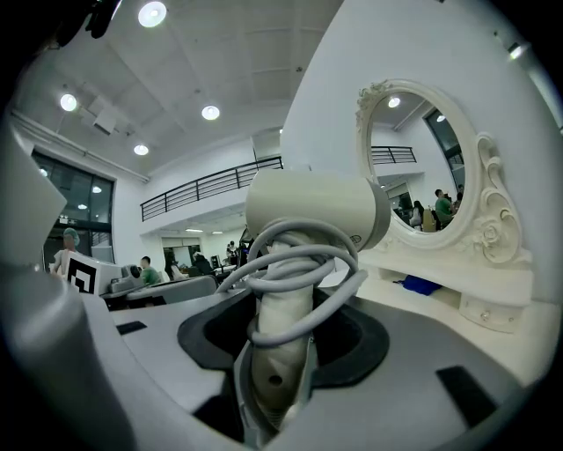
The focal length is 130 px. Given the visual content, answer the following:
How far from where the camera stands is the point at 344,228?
104mm

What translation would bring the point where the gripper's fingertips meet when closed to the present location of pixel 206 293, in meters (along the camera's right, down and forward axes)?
(-0.084, 0.031, 0.029)

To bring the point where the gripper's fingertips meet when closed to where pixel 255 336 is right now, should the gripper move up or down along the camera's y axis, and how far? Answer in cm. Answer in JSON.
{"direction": "down", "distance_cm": 2.6}

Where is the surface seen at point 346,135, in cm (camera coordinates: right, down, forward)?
(40.7, -56.4, 70.7)

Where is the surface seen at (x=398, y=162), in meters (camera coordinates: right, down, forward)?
(4.597, -2.431, 3.999)

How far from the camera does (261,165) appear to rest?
4037 mm

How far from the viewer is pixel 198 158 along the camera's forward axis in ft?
13.44

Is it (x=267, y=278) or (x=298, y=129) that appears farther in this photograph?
(x=298, y=129)

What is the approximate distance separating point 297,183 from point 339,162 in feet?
3.19

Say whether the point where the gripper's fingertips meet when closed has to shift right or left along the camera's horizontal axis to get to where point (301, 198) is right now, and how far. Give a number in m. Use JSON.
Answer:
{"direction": "right", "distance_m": 0.022}

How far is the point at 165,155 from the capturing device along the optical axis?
12.151ft

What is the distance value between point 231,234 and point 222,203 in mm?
2623

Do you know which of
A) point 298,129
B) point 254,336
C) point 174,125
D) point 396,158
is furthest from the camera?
point 396,158

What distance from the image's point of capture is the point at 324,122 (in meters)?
0.92

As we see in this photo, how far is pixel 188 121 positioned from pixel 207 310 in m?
5.66

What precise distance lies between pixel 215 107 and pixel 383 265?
4.98 metres

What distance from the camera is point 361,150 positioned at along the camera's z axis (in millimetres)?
584

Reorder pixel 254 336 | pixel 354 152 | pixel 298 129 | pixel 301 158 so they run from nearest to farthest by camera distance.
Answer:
pixel 254 336 → pixel 354 152 → pixel 298 129 → pixel 301 158

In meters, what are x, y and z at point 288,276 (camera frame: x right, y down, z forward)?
(0.005, 0.038, 0.093)

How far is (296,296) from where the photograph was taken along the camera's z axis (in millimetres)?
87

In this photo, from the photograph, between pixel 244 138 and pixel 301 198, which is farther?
pixel 244 138

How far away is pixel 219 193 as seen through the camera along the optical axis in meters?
3.87

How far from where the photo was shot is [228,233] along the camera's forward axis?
6114mm

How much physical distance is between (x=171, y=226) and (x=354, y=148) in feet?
18.40

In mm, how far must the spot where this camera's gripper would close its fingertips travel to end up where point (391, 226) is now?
657

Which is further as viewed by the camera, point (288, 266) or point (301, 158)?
point (301, 158)

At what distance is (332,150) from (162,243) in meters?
6.95
